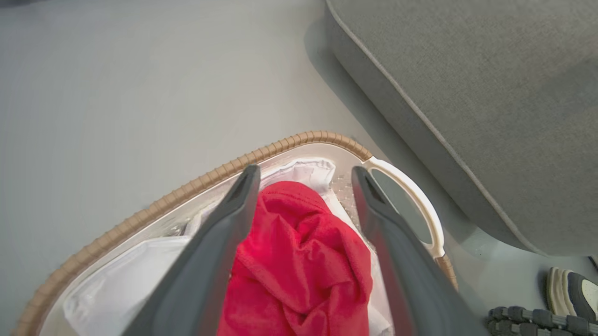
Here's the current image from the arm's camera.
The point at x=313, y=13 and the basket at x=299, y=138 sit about 45 cm from each other.
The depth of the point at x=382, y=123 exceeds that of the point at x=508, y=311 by 15 cm.
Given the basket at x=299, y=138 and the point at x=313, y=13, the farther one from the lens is the point at x=313, y=13.
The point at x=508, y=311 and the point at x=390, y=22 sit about 45 cm from each other.
